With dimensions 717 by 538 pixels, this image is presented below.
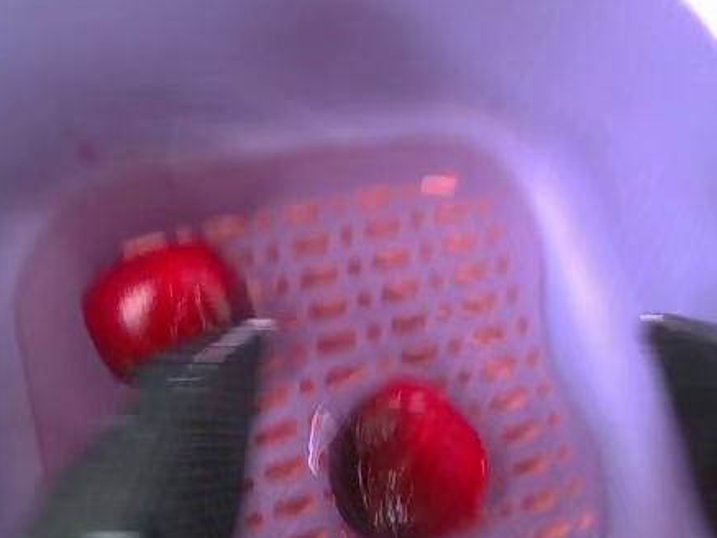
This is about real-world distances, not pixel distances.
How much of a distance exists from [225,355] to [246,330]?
1.3 cm

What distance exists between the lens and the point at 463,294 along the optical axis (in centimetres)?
15.3

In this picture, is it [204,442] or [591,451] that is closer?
[204,442]

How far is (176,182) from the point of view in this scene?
0.14 m

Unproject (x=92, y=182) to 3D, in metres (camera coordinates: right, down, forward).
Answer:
(-0.054, -0.018, 0.136)

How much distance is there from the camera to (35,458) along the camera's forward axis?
126mm

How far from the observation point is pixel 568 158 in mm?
145

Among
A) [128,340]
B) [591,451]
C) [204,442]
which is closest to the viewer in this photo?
[204,442]

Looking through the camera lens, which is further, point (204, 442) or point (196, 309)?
point (196, 309)

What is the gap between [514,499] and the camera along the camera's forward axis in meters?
0.14

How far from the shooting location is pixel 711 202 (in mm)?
116

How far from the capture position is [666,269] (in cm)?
12.9

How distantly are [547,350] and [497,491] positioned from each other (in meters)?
0.04

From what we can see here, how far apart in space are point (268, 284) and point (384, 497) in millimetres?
52

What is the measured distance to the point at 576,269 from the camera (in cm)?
15.0

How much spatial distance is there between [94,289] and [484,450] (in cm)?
9.0

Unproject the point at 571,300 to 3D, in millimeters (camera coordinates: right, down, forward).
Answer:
(51, 8, 149)

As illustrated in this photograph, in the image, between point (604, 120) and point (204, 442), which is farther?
point (604, 120)

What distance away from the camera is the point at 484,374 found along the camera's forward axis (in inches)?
5.86

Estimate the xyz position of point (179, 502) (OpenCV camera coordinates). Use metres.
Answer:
(-0.018, 0.023, 0.065)

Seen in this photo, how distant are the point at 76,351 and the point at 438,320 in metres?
0.08

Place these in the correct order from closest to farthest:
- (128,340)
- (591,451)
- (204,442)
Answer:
(204,442) < (128,340) < (591,451)
